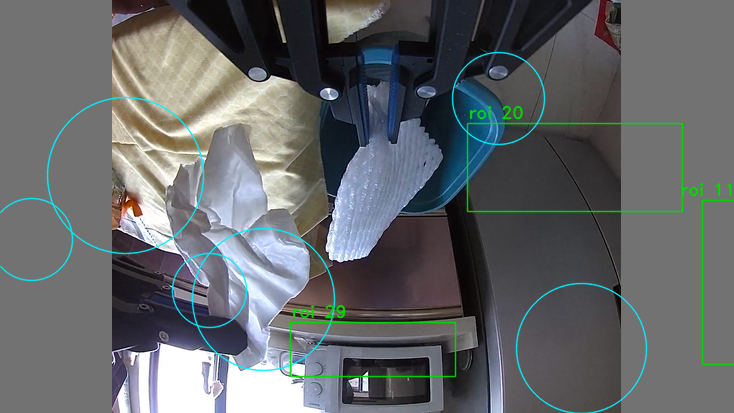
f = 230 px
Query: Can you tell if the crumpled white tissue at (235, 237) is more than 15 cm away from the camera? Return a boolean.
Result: False
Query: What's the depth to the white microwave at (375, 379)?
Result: 58.4 cm
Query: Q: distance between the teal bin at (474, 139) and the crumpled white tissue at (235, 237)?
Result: 25.8 cm
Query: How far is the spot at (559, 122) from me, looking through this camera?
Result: 79.9 cm
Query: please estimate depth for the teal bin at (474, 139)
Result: 24.7 cm
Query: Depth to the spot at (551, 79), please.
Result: 64.8 cm
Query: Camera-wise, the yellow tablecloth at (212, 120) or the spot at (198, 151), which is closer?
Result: The yellow tablecloth at (212, 120)
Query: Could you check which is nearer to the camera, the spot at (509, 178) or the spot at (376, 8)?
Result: The spot at (376, 8)
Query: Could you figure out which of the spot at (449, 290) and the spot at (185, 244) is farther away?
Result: The spot at (449, 290)
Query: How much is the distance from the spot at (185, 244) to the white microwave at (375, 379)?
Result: 73.7 cm
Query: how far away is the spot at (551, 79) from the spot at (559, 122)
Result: 26.0 cm
